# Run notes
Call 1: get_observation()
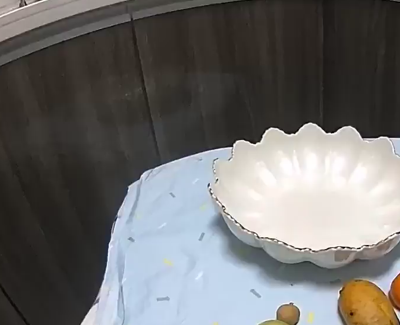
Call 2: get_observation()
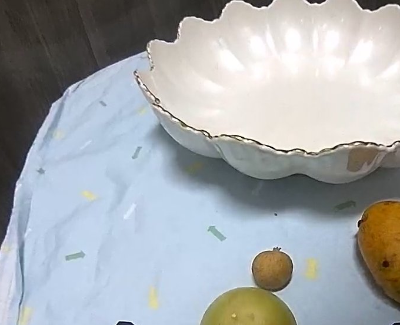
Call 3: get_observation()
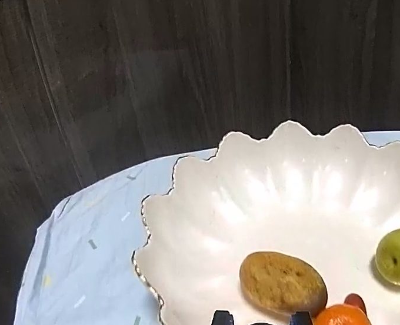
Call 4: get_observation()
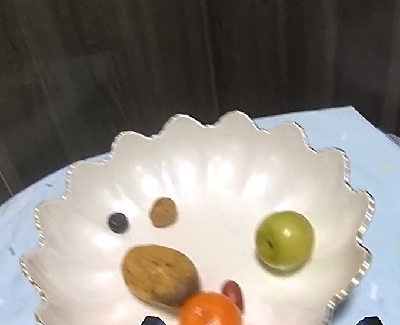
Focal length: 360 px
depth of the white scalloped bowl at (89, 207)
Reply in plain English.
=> Its depth is about 14 in.
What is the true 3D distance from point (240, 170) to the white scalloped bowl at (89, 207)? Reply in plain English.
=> About 6 in.
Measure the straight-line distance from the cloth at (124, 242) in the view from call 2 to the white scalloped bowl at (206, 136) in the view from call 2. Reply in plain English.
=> That's roughly 4 in.
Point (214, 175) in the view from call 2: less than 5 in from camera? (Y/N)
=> N
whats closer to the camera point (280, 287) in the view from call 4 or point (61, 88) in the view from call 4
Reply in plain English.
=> The nearer one is point (280, 287) in the view from call 4.
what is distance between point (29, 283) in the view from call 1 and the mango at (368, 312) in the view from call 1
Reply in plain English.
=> It's about 24 in.
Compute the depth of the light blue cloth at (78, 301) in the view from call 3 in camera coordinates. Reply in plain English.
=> It's roughly 12 in from the lens.
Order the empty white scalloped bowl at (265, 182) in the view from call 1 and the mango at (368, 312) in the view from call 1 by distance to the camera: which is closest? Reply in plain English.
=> That would be the mango.
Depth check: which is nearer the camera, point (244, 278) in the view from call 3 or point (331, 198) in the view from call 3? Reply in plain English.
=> Point (244, 278) in the view from call 3 is closer to the camera.
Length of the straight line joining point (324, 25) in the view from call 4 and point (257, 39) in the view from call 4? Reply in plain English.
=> Best guess: 5 in.
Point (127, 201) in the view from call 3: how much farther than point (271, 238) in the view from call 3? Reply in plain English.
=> Just about 3 in.
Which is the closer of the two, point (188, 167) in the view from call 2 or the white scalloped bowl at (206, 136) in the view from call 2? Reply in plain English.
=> Should be the white scalloped bowl at (206, 136) in the view from call 2.
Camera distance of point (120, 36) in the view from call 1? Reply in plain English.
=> I'd say 23 in.
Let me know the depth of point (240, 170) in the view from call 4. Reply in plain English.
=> Looks like 15 in.
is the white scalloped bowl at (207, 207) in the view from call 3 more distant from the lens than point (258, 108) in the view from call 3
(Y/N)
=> N
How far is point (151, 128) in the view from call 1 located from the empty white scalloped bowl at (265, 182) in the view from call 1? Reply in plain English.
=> Estimated: 10 in.
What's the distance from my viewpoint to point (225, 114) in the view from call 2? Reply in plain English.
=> Roughly 13 in from the viewpoint.
